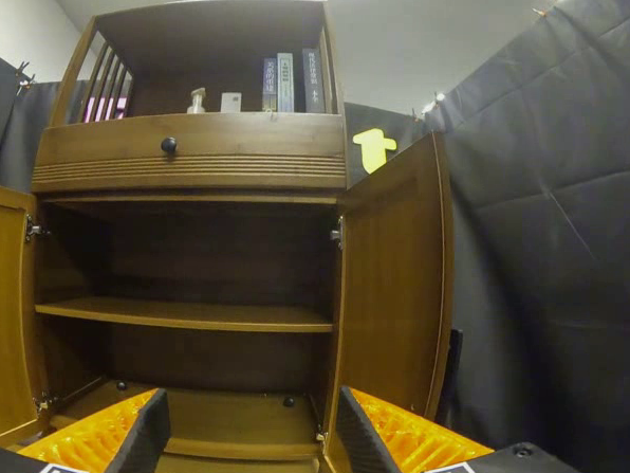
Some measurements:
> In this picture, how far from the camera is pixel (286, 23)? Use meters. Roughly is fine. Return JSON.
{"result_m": 0.69}
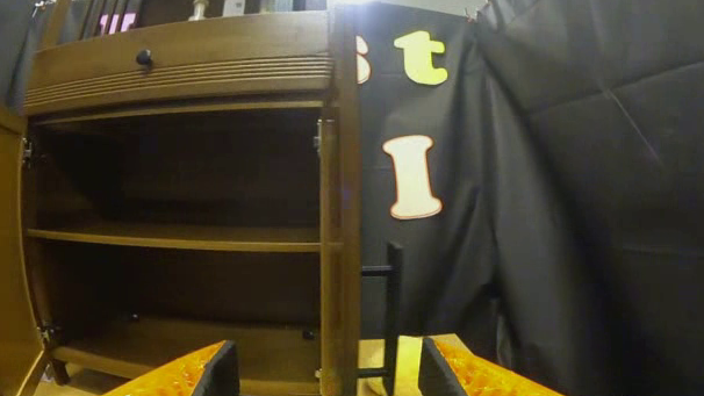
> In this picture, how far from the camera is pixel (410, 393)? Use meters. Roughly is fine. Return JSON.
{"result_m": 0.63}
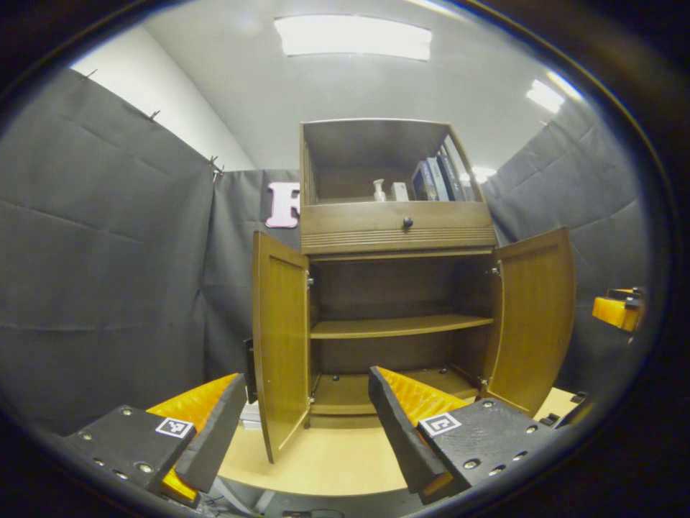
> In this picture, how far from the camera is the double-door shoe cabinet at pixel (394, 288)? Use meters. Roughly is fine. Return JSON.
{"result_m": 0.97}
